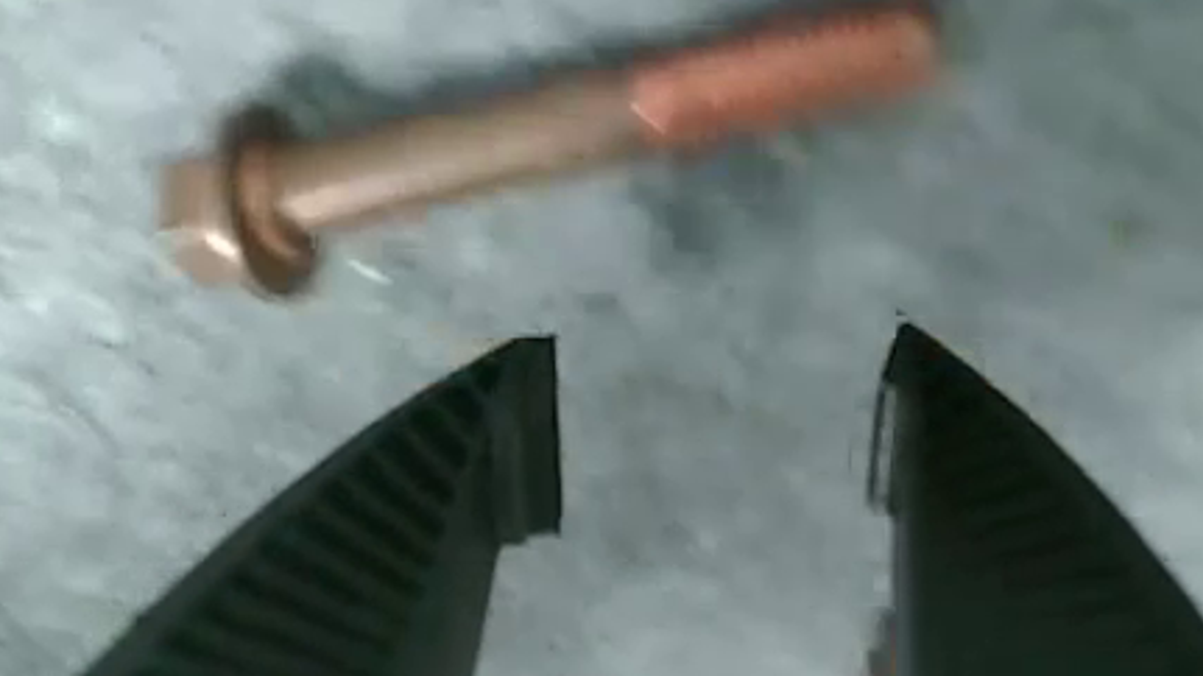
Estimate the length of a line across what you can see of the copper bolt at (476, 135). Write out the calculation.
Physical span ~ 7.5 cm
Opposite edges: (165, 237), (887, 2)
Span in the image = sqrt((887 - 165)**2 + (237 - 2)**2) = 759 px
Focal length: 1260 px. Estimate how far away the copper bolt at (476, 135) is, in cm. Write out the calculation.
Distance = focal length * physical span / span in the image = 1260 * 7.5 / 759 = 12.5 cm
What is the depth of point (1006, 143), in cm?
12.2
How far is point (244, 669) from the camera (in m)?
0.086
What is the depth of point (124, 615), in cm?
18.7
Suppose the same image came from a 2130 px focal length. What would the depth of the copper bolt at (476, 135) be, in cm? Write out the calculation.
Distance = focal length * physical span / span in the image = 2130 * 7.5 / 759 = 21.0 cm
